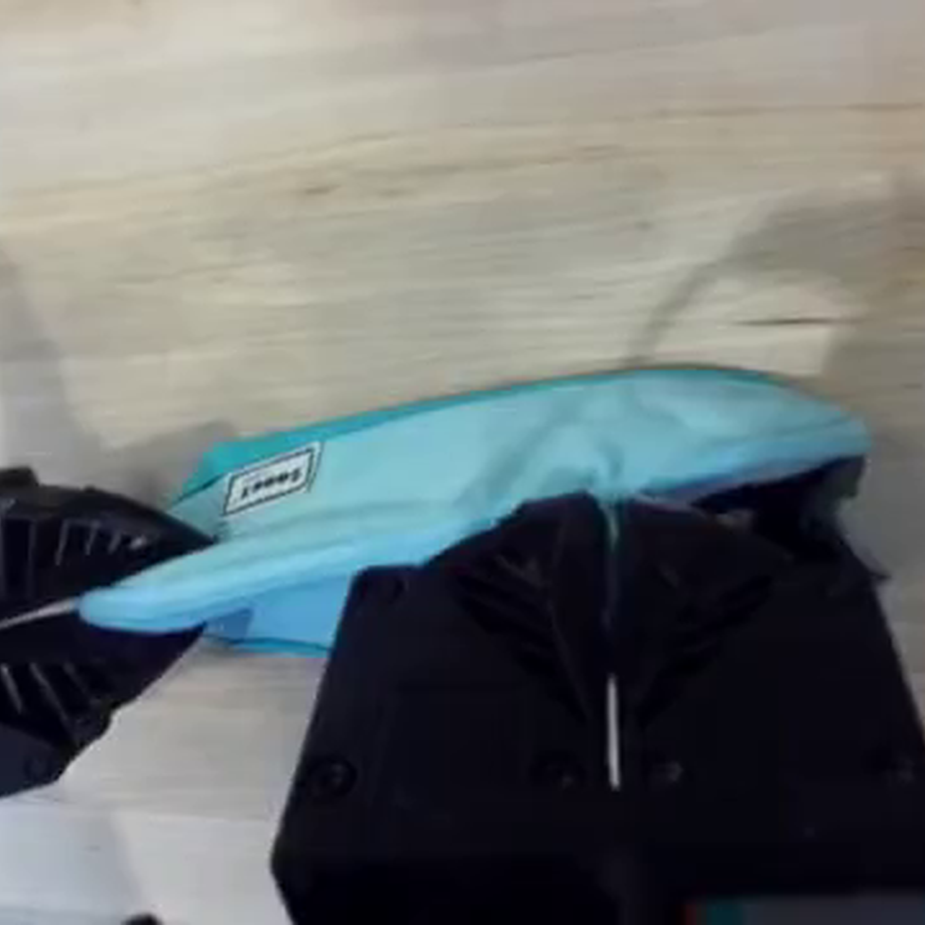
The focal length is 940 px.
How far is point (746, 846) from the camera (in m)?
0.097
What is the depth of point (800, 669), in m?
0.127
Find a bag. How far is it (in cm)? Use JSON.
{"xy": [466, 463], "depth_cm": 27.7}
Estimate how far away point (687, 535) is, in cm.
15.8
